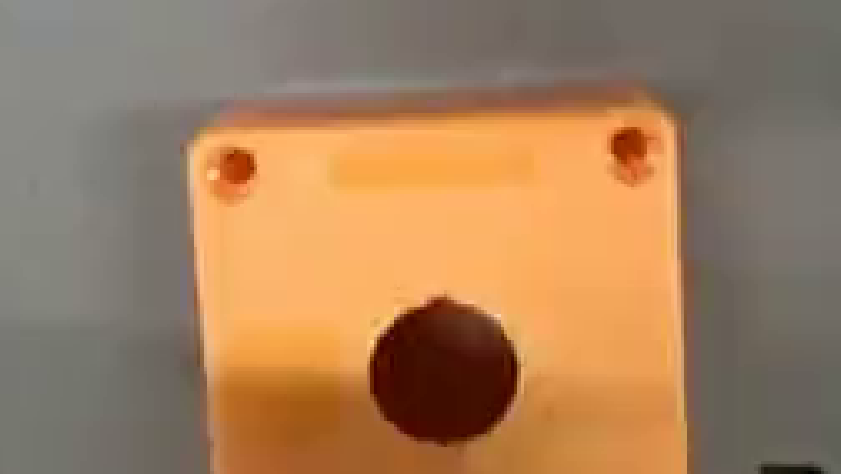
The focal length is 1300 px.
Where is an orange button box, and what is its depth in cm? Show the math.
Pixel: (442, 352)
Edges: (206, 372), (682, 350)
Span in the image = sqrt((682 - 206)^2 + (372 - 350)^2) = 477 px
Real span ≈ 7.1 cm
Distance = focal length * real span / span in the image = 1300 * 7.1 / 477 = 19.4 cm
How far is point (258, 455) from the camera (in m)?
0.19
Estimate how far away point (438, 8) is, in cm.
21.6
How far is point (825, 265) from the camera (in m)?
0.22
